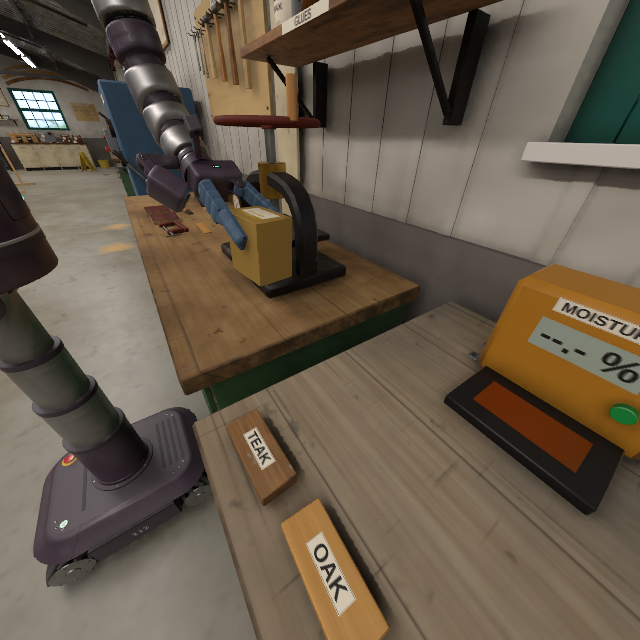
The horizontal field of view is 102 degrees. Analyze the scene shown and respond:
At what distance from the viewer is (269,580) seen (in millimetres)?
265

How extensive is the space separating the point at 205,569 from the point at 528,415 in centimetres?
112.2

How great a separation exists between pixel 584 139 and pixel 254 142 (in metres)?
1.53

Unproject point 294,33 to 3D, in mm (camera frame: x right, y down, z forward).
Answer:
(-63, -706, 634)

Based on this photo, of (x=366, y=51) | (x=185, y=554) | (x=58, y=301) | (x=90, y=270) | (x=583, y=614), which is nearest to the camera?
(x=583, y=614)

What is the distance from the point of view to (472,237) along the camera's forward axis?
26.83 inches

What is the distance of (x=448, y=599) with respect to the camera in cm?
25.6

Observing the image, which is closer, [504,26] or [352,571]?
[352,571]

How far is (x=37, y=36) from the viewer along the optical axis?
5.65 m

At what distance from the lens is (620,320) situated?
0.33 m

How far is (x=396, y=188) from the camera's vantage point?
0.83m

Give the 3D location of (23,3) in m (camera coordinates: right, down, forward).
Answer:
(-5.624, -6.003, 4.883)

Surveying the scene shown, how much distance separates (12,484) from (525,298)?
6.256 feet

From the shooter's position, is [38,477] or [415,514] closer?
[415,514]

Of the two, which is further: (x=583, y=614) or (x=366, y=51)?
(x=366, y=51)

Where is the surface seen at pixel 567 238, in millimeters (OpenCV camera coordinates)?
(509, -168, 529)

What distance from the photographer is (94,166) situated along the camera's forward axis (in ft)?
33.37

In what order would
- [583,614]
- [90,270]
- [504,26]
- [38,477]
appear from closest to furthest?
[583,614] < [504,26] < [38,477] < [90,270]

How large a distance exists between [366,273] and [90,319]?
2.32m

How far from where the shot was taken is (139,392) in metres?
1.49

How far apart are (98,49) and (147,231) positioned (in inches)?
375.65

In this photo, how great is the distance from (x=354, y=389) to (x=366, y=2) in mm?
719

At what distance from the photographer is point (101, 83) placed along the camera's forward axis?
168.8 centimetres
